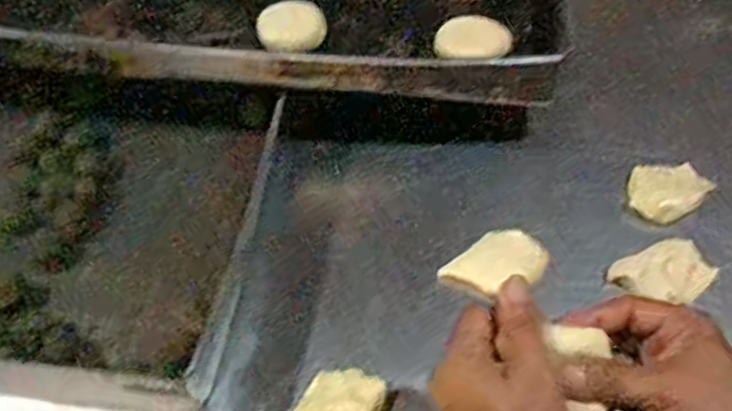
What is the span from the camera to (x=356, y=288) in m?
0.600

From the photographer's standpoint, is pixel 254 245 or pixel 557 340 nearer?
pixel 557 340

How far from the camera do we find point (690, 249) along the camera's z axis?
587 mm

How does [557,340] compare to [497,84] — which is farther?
[497,84]

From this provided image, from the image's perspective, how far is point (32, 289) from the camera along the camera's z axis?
60.2 cm

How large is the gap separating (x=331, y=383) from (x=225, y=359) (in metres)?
0.093

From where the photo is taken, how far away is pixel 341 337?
579mm

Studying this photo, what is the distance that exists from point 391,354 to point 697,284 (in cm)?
26.4

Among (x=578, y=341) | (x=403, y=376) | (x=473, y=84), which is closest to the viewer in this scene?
(x=578, y=341)

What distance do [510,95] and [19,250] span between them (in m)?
0.468

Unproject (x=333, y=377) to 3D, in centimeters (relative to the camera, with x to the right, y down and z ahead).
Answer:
(-2.6, 13.5, 53.8)

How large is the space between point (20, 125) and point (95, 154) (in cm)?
7.8

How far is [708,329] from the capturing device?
14.97 inches

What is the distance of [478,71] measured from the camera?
0.626 m

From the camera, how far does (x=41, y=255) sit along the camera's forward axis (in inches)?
24.51

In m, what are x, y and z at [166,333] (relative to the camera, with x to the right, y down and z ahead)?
(-0.167, 0.107, 0.576)

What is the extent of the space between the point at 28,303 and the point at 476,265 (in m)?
0.387

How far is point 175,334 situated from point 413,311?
0.203m

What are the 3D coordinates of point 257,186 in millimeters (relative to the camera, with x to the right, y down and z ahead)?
(-102, -17, 641)

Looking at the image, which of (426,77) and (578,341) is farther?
(426,77)

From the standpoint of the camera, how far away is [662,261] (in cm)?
58.3

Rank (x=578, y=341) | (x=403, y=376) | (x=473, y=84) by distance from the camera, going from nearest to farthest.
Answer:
(x=578, y=341) → (x=403, y=376) → (x=473, y=84)

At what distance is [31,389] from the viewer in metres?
0.549
